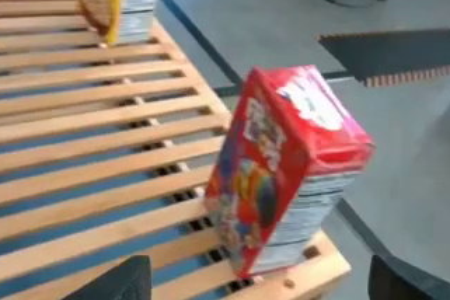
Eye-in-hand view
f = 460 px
How wide is the red box, for grasping purposes? (Unit: inches) Roughly is fine. Tell me briefly.
Answer: About 3 inches, judging by the image.
